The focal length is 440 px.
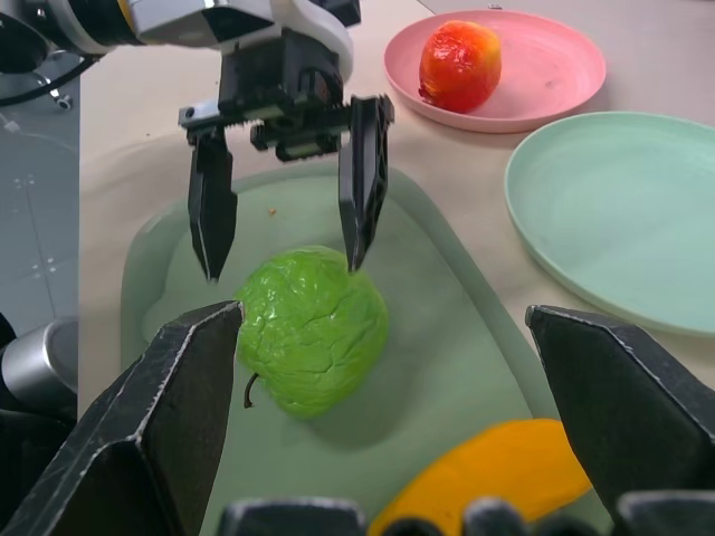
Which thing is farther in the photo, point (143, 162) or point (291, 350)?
point (143, 162)

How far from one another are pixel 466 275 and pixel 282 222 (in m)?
0.124

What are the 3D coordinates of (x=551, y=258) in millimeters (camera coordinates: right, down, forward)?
(117, -6, 263)

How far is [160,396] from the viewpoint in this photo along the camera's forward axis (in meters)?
0.062

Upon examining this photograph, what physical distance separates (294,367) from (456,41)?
0.279m

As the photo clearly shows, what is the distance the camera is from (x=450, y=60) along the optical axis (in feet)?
1.101

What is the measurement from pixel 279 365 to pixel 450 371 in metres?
0.090

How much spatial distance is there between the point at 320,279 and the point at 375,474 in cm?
8.9

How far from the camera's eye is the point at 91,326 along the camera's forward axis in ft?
0.844

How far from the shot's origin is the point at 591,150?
32.3 cm

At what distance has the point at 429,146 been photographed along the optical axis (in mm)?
345

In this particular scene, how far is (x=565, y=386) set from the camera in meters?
0.087

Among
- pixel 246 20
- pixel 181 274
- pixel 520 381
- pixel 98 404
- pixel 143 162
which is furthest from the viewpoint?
pixel 143 162

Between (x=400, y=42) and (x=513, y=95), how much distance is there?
0.118m

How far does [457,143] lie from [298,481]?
26.7 cm

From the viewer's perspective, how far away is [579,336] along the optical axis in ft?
0.270

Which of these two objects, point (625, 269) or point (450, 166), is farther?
point (450, 166)

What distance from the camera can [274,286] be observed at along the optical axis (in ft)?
0.636

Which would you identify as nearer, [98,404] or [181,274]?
[98,404]

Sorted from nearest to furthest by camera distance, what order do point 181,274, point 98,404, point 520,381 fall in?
point 98,404
point 520,381
point 181,274

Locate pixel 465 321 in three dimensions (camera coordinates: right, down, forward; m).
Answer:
(0.061, 0.029, 0.243)

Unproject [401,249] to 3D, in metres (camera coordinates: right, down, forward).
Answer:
(0.030, -0.011, 0.276)

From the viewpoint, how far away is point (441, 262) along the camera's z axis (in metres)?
0.269
